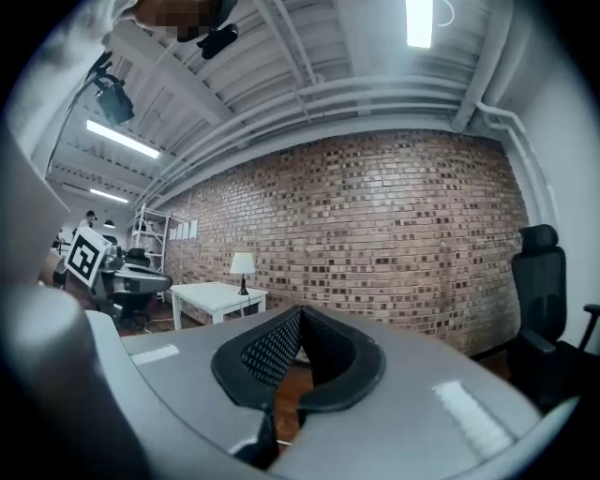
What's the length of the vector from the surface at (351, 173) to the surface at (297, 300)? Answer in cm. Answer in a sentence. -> Going straight from the surface at (351, 173) to the surface at (297, 300) covers 127.3 cm.
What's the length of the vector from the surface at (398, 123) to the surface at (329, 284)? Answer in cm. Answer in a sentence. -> Going straight from the surface at (398, 123) to the surface at (329, 284) covers 184.8 cm.
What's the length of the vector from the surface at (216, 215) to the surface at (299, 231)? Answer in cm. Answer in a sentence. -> Going straight from the surface at (216, 215) to the surface at (299, 231) covers 129.9 cm.
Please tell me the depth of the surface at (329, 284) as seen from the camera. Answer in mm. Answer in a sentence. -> Along the camera's viewing axis, the surface at (329, 284) is 1144 mm out.
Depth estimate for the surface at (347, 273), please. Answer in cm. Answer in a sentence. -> The surface at (347, 273) is at a depth of 110.9 cm.
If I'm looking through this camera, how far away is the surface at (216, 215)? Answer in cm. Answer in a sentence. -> Measured from the camera, the surface at (216, 215) is 179.5 cm away.
